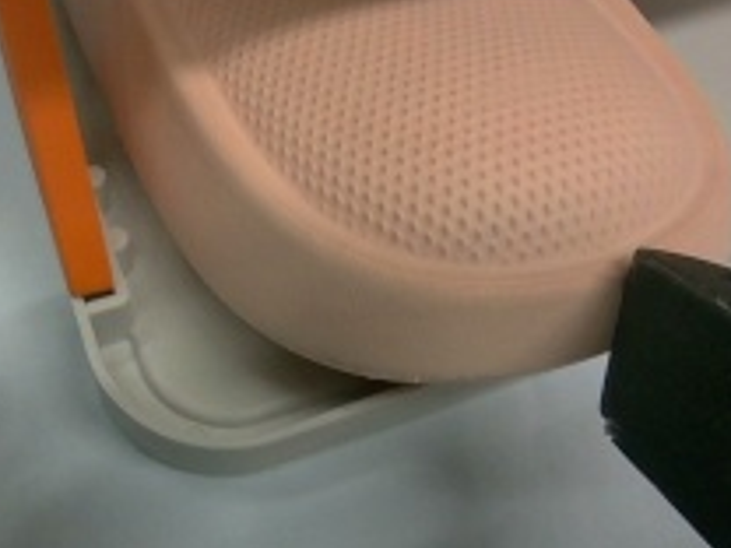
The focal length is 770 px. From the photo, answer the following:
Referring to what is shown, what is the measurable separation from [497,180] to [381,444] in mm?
45

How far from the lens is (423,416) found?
0.412 feet

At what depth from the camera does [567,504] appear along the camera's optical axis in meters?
0.122

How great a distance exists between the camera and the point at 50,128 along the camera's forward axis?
101 mm

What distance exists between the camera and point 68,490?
108 mm

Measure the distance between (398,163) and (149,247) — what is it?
0.050 meters

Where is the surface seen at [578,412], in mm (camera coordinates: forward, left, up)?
(131, -33, -22)

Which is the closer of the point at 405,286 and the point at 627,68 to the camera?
the point at 405,286

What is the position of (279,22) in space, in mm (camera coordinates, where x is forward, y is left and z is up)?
(117, 13, 39)

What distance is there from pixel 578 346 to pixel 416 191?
1.08 inches

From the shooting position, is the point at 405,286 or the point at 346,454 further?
the point at 346,454

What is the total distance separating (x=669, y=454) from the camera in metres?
0.093

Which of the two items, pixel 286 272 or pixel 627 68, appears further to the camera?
pixel 627 68

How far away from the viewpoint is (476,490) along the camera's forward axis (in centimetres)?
12.1

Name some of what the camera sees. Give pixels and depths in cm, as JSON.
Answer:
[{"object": "pink slide", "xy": [423, 103], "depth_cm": 11.1}]

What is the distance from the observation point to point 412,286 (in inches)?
3.92

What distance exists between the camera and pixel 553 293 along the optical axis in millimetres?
105

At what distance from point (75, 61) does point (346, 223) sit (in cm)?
8.6
